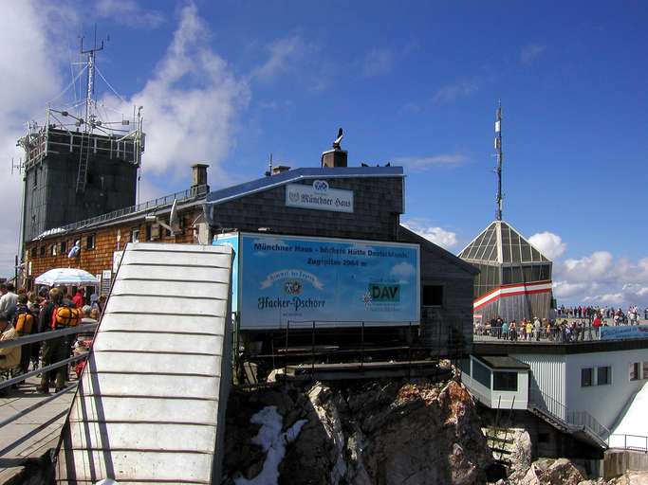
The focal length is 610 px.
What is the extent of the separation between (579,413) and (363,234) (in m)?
14.4

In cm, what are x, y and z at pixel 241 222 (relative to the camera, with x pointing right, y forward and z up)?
(-253, 1861, 62)

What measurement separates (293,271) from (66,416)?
36.4 feet

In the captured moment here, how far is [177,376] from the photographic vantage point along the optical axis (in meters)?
7.56

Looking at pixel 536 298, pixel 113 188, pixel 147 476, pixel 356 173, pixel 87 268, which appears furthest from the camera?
pixel 113 188

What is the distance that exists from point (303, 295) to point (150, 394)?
428 inches

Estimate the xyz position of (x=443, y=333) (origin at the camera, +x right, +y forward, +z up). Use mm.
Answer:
(4472, 22750, -3425)

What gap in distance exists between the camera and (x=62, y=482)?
645cm

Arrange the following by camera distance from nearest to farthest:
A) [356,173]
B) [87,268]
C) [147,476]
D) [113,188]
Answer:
[147,476]
[356,173]
[87,268]
[113,188]

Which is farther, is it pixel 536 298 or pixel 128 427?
pixel 536 298

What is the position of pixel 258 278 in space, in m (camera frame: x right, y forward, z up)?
(-1.85, 17.19, -1.01)

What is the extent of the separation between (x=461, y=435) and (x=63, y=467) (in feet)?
45.7

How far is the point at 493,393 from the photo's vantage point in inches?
1059

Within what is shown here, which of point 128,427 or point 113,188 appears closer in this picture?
point 128,427

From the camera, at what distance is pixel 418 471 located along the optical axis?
17266 millimetres

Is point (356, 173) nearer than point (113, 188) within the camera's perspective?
Yes

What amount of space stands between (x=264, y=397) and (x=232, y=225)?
6059 millimetres

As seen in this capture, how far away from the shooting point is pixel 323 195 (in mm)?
20422

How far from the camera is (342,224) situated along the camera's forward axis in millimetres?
20922

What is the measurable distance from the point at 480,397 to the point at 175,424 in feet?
71.9

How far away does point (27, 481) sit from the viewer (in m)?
5.84

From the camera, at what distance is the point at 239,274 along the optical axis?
55.1ft

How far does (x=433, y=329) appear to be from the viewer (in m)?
22.5
